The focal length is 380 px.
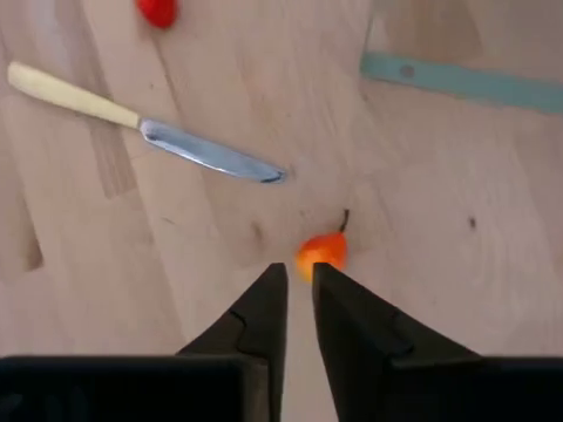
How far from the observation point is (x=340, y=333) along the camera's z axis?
7.9cm

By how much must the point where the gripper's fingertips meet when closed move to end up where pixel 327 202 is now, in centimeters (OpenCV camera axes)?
(2.4, -2.5, 13.2)

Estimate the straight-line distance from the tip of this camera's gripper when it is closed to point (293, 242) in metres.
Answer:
0.136

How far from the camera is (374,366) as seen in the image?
63 mm

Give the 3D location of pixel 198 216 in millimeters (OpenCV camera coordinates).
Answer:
(-56, 4, 255)

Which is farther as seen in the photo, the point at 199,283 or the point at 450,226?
the point at 199,283

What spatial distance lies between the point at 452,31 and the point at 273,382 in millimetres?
237

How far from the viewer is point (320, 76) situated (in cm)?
24.0

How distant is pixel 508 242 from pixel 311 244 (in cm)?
11.4

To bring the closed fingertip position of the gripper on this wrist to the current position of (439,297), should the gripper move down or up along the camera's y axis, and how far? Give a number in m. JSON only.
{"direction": "down", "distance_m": 0.033}

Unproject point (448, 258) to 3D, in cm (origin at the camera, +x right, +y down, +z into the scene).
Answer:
(10.0, 2.9, 23.1)

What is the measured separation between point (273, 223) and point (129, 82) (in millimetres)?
142

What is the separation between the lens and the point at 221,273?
25.3 cm

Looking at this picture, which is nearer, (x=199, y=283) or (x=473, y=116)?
(x=473, y=116)

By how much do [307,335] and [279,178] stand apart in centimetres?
10.3

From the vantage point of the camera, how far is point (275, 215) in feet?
0.810

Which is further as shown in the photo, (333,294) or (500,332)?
(500,332)

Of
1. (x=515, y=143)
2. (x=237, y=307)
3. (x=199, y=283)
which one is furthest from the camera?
(x=199, y=283)

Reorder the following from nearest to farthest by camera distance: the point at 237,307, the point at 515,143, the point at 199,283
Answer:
the point at 237,307 < the point at 515,143 < the point at 199,283

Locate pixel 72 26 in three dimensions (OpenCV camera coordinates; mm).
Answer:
(-152, -134, 265)

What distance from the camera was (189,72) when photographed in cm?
25.3

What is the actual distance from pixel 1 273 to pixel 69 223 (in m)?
0.075

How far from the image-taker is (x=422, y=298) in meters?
0.234

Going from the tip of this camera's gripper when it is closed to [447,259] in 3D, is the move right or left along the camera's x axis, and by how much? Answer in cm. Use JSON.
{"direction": "right", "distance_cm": 9.5}

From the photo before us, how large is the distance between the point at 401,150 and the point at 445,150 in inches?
0.97

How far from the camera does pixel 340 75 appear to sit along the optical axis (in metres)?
0.238

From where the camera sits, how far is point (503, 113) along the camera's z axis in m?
0.224
